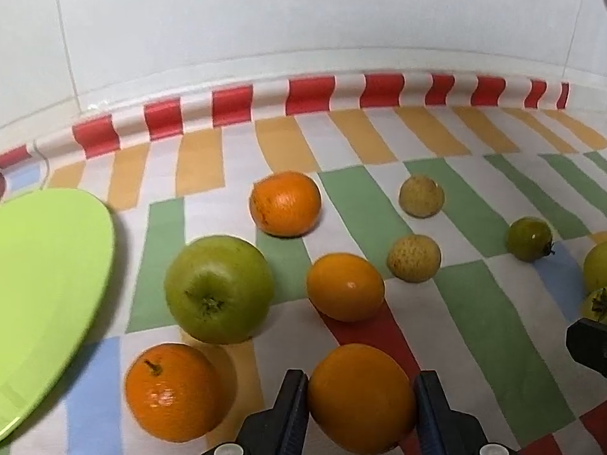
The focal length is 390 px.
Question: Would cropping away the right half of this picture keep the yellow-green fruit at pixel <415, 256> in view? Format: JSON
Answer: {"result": "no"}

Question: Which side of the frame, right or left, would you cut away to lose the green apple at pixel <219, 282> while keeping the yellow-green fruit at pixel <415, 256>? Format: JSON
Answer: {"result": "left"}

